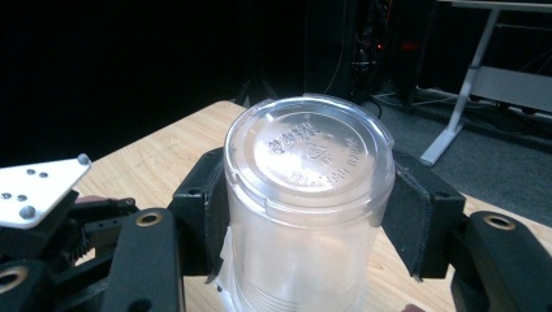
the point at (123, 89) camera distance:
107.8 cm
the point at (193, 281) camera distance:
33.0 cm
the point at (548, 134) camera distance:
150.3 cm
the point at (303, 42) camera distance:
154.5 cm
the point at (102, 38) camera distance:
94.8 cm
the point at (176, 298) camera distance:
4.6 cm
